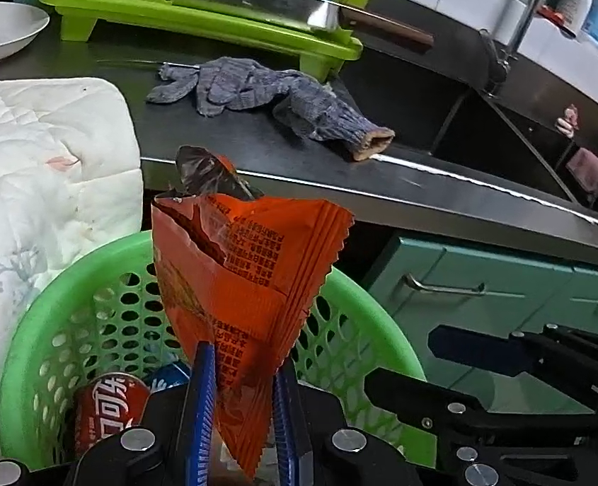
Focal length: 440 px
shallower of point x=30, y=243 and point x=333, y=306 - point x=30, y=243
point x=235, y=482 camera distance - 258 mm
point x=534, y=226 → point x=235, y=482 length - 435 mm
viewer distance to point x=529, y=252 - 517 mm
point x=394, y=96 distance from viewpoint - 839 mm
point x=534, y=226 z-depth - 479 mm
